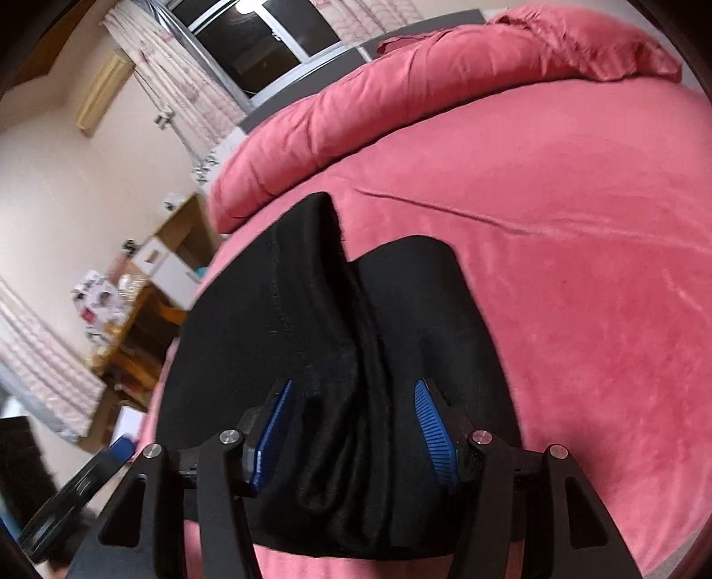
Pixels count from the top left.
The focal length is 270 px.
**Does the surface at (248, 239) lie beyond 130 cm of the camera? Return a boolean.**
False

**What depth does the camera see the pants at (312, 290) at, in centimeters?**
13.4 cm

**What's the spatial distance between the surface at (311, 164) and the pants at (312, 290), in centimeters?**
59.3 cm

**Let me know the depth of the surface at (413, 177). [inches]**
12.6 in

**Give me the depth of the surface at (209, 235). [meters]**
2.101 m

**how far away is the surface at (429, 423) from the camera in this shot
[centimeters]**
8.3 cm

